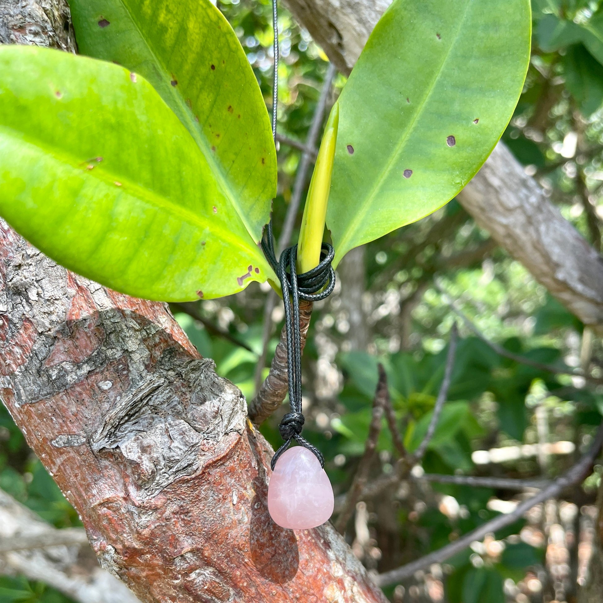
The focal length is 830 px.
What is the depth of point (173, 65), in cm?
24.3
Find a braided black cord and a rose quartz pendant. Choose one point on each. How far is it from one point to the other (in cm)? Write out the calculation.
Braided black cord: at (292, 327), depth ≈ 23.4 cm
Rose quartz pendant: at (300, 491), depth ≈ 22.7 cm
Offset across the image ≈ 4.5 cm
Depth offset = 23.4 - 22.7 = 0.7 cm
Distance = √(offset across the image² + depth offset²) = √(4.5² + 0.7²) = 4.6 cm
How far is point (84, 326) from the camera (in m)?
0.228
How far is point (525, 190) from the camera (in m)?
0.349
